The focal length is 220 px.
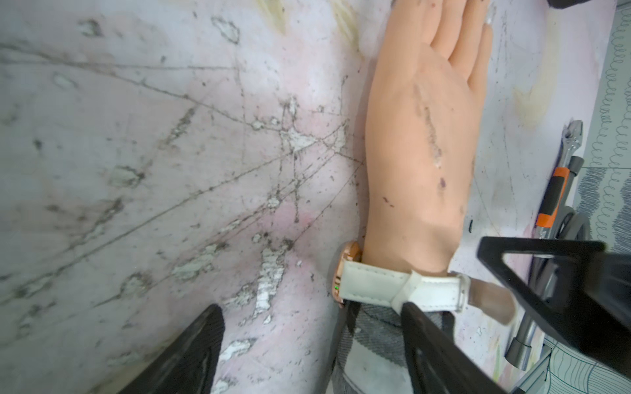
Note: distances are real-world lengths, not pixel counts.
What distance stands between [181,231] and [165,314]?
3.1 centimetres

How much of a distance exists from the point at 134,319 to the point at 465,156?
164mm

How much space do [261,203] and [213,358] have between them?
60mm

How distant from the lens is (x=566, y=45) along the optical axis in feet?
0.991

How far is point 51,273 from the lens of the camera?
0.068 metres

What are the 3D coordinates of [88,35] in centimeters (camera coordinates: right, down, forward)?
(-6.7, -4.5, 6.7)

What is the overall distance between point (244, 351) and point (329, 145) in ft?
0.339

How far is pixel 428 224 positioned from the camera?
10.9 cm

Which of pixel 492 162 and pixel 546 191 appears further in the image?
pixel 546 191

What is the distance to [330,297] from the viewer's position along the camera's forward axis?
130 millimetres

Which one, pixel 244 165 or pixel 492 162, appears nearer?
pixel 244 165

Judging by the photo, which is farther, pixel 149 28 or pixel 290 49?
pixel 290 49

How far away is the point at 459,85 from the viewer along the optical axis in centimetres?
11.7

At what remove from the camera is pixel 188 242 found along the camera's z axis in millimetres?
87

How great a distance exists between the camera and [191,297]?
9.0 centimetres

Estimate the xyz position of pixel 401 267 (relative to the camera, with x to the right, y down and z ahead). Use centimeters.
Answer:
(4.6, 3.5, 11.2)

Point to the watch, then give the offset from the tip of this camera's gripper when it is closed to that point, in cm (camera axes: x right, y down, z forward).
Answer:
(392, 286), offset (3.9, -0.8, 1.2)

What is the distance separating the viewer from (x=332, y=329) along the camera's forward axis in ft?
0.438
